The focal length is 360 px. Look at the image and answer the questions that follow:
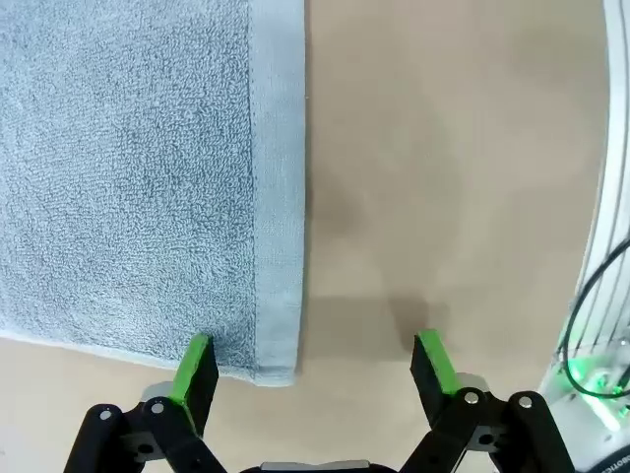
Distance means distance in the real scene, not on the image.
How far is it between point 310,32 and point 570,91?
4.06 inches

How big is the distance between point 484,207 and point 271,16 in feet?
0.341

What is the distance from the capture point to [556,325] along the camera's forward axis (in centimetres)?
14.5

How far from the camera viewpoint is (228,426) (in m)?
0.174

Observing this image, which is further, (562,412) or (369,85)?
(562,412)

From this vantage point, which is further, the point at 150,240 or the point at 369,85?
the point at 150,240

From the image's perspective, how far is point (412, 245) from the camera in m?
0.132

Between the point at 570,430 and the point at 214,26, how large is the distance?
0.480 meters

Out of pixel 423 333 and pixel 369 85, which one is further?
pixel 423 333

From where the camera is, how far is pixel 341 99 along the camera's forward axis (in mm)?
113

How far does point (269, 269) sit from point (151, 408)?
68 mm

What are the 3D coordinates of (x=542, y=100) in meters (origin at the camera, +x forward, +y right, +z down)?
(0.108, 0.088, -0.055)

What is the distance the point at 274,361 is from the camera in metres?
0.154

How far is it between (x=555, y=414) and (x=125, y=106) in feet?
1.608

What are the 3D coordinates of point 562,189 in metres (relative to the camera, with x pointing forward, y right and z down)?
(0.121, 0.103, -0.022)

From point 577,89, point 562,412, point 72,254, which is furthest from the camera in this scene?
point 562,412

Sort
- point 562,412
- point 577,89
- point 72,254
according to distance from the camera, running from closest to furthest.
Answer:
point 577,89 < point 72,254 < point 562,412

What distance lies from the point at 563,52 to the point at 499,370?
5.85 inches

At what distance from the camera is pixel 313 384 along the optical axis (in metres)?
0.159

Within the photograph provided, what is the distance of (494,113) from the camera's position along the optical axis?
0.368 ft

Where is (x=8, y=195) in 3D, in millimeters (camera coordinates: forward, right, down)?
(128, -149, -24)

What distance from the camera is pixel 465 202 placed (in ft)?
0.410

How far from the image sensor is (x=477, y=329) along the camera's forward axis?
146 mm
